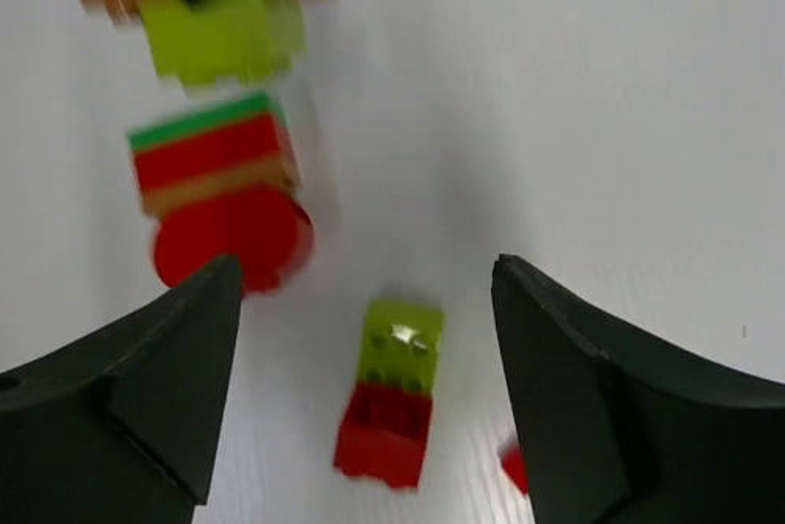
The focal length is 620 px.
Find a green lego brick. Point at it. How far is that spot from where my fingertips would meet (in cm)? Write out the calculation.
Where the fingertips would meet: pixel (365, 272), depth ~ 14.9 cm
Green lego brick: pixel (402, 332), depth ~ 24.9 cm
Forward = object depth - fingertip depth = 24.9 - 14.9 = 10.0 cm
Right of the fingertips ~ 1.3 cm
Down from the fingertips ~ 3.9 cm
Straight-line distance = sqrt(forward**2 + right**2 + down**2) = sqrt(10.0**2 + 1.3**2 + 3.9**2) = 10.8 cm
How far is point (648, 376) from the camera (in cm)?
7.8
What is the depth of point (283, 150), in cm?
26.3
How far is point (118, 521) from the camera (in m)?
0.078
